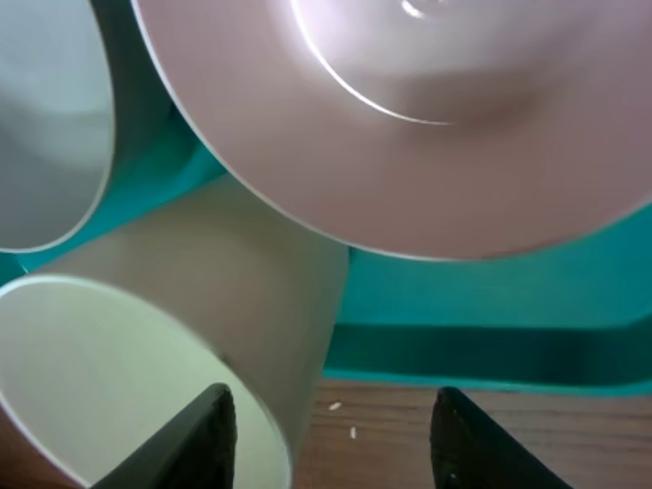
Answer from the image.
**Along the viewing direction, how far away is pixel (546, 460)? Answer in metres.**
About 0.195 metres

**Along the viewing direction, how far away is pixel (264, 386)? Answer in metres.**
About 0.095 metres

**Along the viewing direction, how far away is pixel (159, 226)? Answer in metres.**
About 0.117 metres

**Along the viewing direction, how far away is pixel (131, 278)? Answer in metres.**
About 0.096 metres

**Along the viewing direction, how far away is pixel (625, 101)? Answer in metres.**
About 0.104 metres

